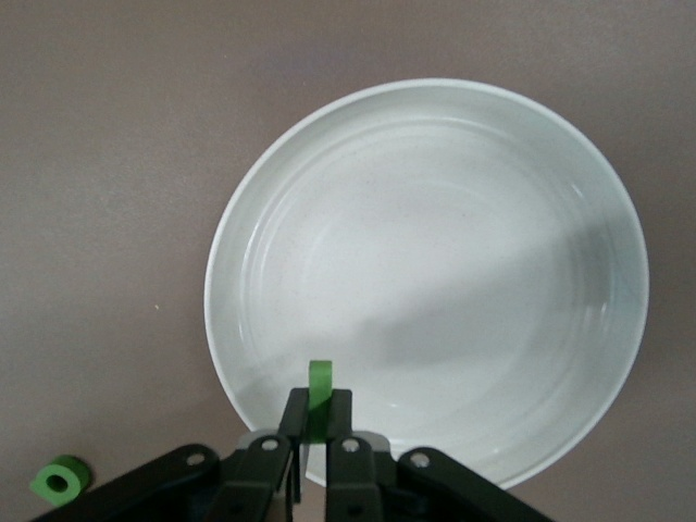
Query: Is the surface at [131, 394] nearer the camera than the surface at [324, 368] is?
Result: no
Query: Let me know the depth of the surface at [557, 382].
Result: 20.5 cm
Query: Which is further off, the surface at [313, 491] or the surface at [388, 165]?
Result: the surface at [313, 491]
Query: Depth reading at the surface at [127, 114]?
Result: 19.4 cm
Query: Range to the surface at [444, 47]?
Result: 18.7 cm
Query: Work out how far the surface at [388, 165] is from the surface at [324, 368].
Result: 9.4 cm
